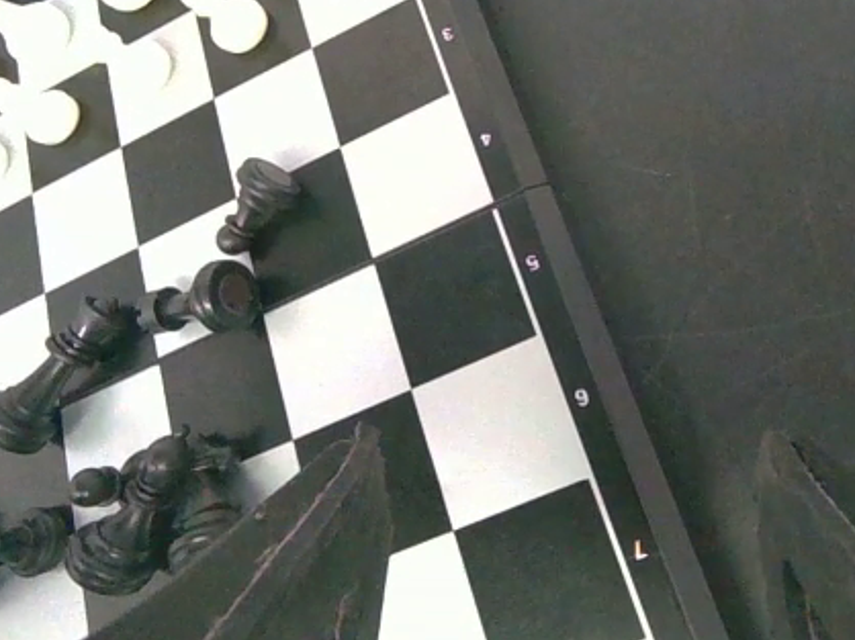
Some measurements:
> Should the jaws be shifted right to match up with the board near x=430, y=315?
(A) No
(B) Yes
(A) No
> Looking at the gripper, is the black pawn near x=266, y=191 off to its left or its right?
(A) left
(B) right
(A) left
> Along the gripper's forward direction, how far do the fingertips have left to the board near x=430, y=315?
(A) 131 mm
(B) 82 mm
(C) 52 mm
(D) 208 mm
(B) 82 mm
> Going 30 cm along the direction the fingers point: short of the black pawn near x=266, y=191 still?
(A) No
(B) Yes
(A) No
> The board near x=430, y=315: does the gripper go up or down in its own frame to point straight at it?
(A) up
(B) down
(B) down
